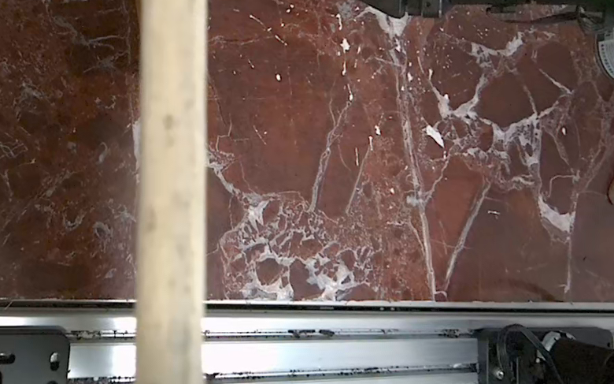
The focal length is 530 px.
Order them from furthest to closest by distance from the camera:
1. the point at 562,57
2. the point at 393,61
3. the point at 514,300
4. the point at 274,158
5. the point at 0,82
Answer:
the point at 562,57 > the point at 514,300 > the point at 393,61 > the point at 274,158 > the point at 0,82

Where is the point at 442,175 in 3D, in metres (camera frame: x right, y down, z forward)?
(0.125, -0.020, 0.588)

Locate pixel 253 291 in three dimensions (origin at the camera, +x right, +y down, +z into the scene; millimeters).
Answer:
(-48, 75, 455)

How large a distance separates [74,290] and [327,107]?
0.878ft

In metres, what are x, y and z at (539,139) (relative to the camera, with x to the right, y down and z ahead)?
(0.246, -0.061, 0.683)

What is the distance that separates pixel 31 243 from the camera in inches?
13.53

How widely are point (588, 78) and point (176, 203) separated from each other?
767mm

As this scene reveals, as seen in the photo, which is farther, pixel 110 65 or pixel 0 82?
pixel 110 65

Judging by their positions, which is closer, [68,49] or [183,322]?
[183,322]

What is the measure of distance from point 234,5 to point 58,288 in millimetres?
259

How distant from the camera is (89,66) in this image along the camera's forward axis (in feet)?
1.198

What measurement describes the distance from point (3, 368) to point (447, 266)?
421 millimetres

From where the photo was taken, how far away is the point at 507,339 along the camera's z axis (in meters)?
0.609

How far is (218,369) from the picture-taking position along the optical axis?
435 mm

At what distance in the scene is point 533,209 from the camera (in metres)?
0.672

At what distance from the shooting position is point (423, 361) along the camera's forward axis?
0.569 m

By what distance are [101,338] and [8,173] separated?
13.1 centimetres

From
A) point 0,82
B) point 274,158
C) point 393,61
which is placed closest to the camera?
point 0,82

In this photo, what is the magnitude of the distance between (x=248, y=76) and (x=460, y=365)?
343mm

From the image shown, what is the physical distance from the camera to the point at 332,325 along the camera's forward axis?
19.90 inches

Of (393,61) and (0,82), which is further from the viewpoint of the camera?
(393,61)

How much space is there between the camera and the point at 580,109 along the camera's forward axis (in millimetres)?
731

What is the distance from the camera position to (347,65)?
1.694 ft
